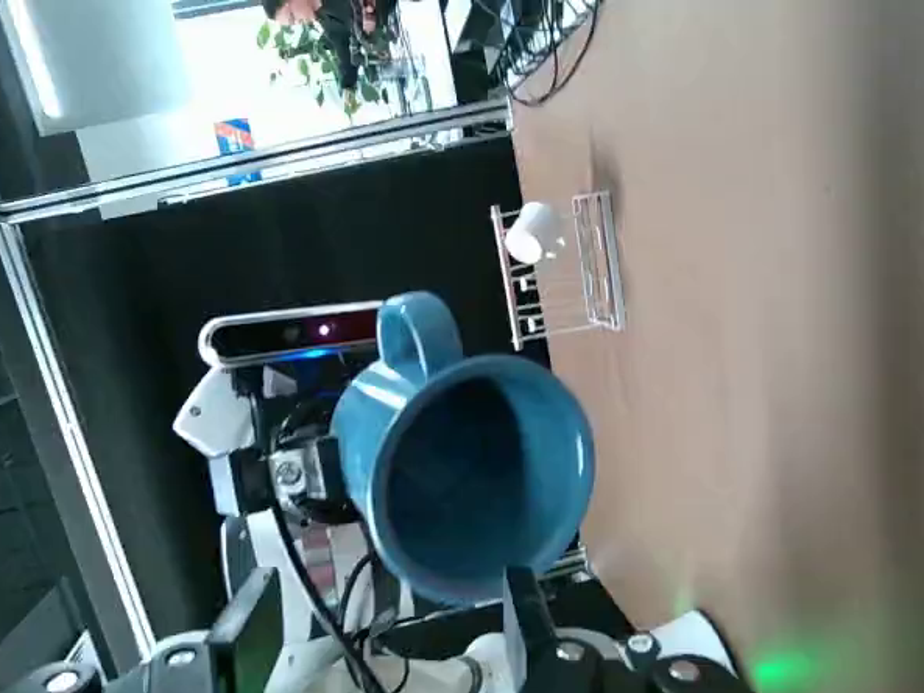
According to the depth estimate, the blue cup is 23 centimetres from the camera.
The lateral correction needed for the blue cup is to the right.
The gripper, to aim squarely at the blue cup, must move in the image up.
